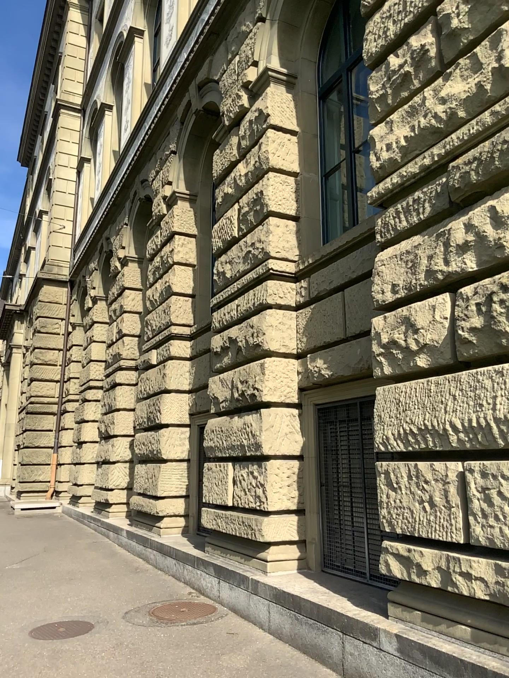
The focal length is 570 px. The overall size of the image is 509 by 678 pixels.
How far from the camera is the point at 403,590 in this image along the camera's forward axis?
11.6 feet

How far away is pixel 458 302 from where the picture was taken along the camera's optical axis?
3.35m

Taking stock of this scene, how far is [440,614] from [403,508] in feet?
2.04

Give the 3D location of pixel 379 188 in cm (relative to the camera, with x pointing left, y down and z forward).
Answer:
(-95, -108, 426)

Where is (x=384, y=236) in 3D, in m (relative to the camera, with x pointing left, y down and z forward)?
(-0.99, -0.72, 4.27)

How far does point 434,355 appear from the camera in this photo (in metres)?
3.49

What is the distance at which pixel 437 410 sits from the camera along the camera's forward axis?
3.41 m

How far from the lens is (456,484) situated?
3211 mm

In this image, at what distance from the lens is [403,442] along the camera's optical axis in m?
3.65

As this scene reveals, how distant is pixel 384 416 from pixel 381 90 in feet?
8.08

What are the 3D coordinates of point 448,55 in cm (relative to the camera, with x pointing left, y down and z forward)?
(-129, -184, 376)

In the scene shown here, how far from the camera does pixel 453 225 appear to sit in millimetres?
3504

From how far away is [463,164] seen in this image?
3525 millimetres

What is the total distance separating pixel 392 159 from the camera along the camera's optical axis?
164 inches
